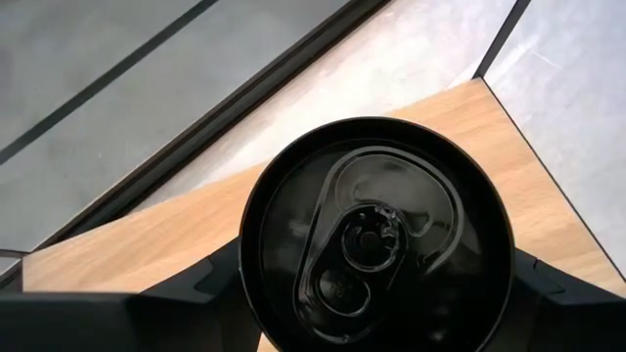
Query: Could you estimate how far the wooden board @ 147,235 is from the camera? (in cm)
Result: 25.0cm
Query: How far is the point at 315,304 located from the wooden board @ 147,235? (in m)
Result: 0.227m
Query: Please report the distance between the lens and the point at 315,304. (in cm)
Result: 6.7cm
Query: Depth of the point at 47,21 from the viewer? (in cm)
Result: 165.6cm
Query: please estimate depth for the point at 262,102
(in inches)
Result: 13.1in
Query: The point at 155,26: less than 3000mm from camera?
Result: yes
